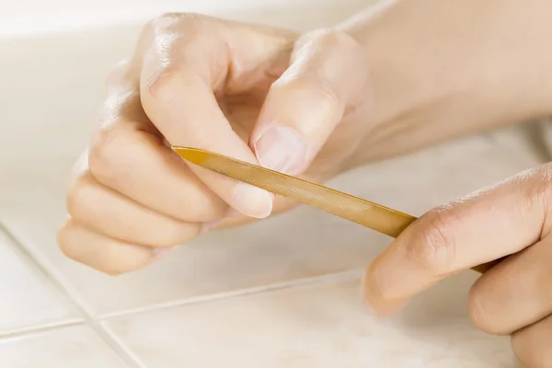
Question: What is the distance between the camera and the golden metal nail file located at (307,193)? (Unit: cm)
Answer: 37.5 centimeters

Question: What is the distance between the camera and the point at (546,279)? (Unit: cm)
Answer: 39.0 centimeters

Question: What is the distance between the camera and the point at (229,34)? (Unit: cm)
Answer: 44.4 centimeters

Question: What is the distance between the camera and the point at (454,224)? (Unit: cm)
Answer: 39.0 centimeters

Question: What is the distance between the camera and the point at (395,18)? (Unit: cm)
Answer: 53.1 centimeters

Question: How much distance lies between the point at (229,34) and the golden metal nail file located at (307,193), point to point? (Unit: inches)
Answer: 3.9 inches

